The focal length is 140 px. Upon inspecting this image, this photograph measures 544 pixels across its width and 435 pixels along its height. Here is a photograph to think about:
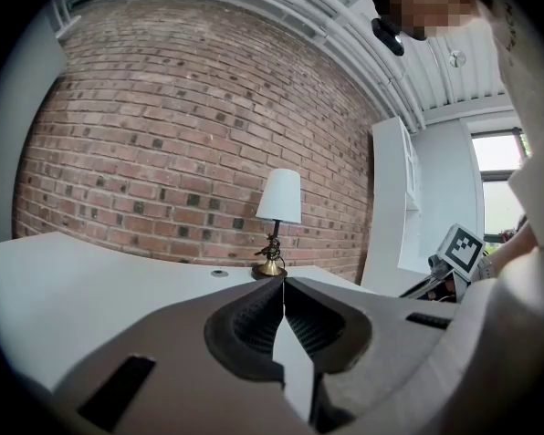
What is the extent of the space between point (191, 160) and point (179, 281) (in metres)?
0.391

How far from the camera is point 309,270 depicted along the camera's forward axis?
1.965ft

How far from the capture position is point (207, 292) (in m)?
0.310

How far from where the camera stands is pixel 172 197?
41.6 cm

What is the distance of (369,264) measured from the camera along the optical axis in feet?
2.771

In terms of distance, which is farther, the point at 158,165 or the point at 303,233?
the point at 303,233

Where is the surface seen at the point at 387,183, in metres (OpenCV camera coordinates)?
(0.822, -0.237, 0.783)

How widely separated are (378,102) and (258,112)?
1.740 metres

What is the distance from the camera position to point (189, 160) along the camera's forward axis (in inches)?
16.94

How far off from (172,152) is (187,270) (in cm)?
40.3

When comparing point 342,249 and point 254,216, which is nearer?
point 254,216

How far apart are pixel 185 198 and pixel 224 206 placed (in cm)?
13.9

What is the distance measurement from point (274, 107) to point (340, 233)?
800 mm

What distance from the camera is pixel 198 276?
1.229 feet

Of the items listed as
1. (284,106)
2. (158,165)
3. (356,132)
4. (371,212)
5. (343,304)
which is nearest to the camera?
(343,304)

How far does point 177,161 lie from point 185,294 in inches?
16.46

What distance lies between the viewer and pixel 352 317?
1.91 inches

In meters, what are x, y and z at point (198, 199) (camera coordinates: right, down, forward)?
(-0.261, -0.063, 0.457)

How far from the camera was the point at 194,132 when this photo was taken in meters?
0.426

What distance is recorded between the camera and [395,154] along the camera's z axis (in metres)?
0.721

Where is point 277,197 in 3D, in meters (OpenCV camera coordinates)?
(0.015, -0.062, 0.418)

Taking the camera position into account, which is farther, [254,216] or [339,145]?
[339,145]

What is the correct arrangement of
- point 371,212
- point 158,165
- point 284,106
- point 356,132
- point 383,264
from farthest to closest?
point 371,212 > point 356,132 > point 383,264 > point 284,106 > point 158,165
